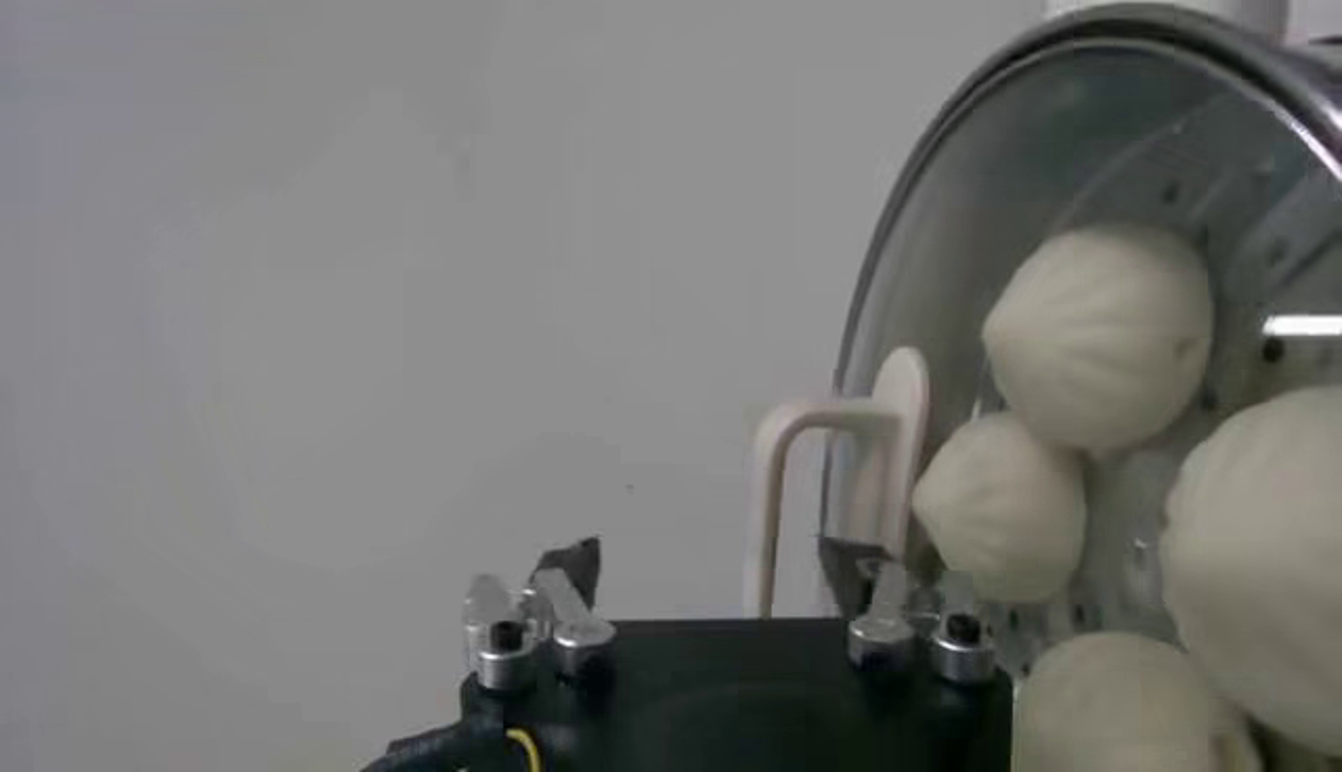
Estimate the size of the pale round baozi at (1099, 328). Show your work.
True size ≈ 7.0 cm
Edges: (1078, 232), (1125, 445)
Size in the image = √((1125 - 1078)² + (445 - 232)²) = 218 px
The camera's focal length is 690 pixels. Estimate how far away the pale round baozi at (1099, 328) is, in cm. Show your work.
Distance = focal length × true size / size in the image = 690 × 7.0 / 218 = 22.2 cm
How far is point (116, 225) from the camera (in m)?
0.492
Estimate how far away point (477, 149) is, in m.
0.490
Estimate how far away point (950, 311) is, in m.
0.299
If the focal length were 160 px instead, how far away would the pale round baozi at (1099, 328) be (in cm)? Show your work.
Distance = focal length × true size / size in the image = 160 × 7.0 / 218 = 5.1 cm
